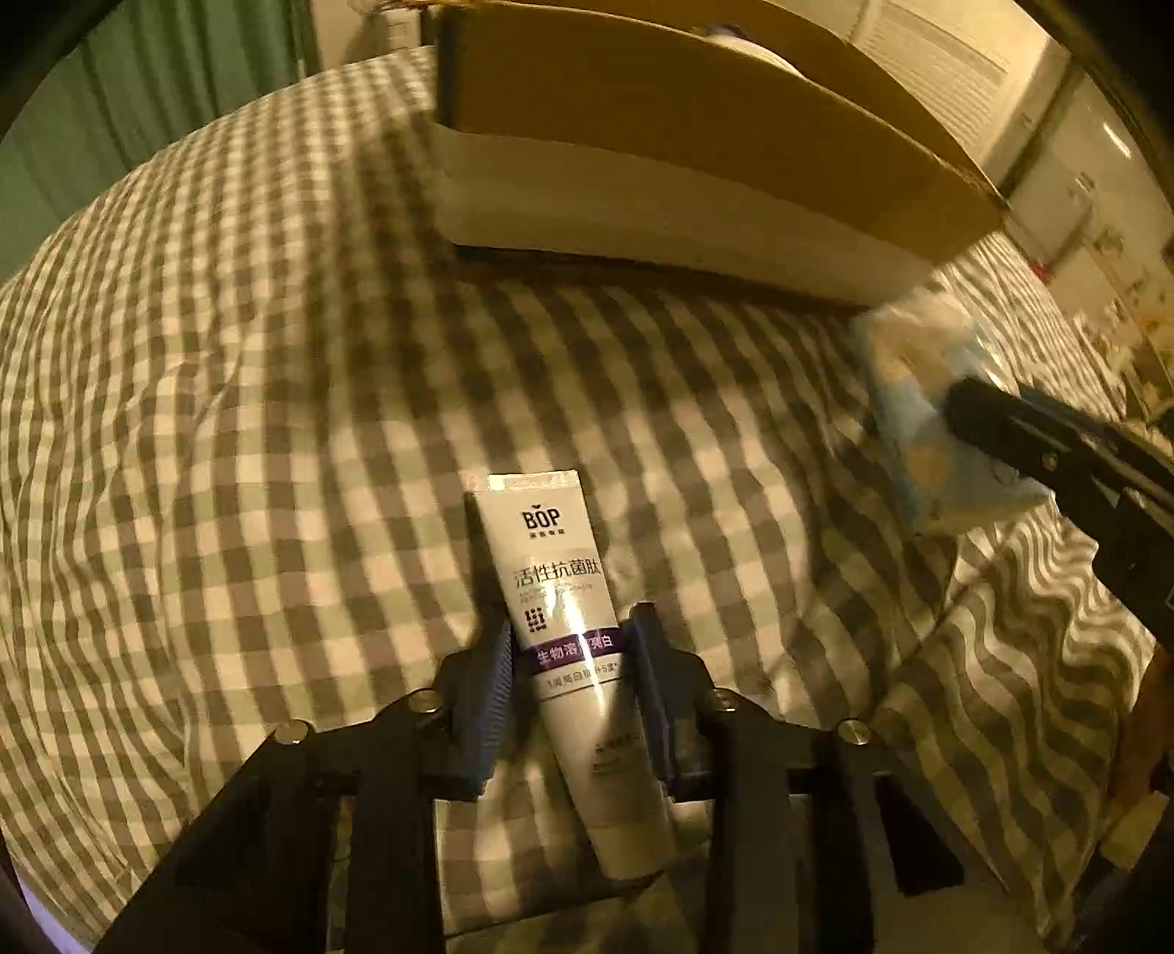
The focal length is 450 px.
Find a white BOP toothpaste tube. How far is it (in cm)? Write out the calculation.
Location: (536, 521)
Edges: (533, 684), (623, 660)
Size in pixels = √((623 - 533)² + (684 - 660)²) = 93 px
True size ≈ 2.2 cm
Distance = focal length · true size / size in pixels = 450 · 2.2 / 93 = 10.6 cm
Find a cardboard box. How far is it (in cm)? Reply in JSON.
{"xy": [601, 130], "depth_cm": 8.8}
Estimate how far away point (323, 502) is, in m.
0.116
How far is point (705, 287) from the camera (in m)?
0.160
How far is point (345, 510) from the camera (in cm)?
11.6
